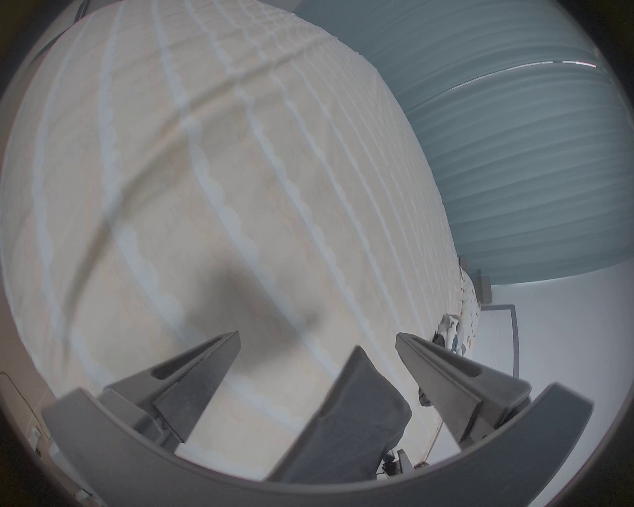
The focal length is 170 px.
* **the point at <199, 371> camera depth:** 2.1 inches
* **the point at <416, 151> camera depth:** 26.7 inches
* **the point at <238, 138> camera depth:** 5.5 inches
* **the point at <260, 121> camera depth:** 6.2 inches
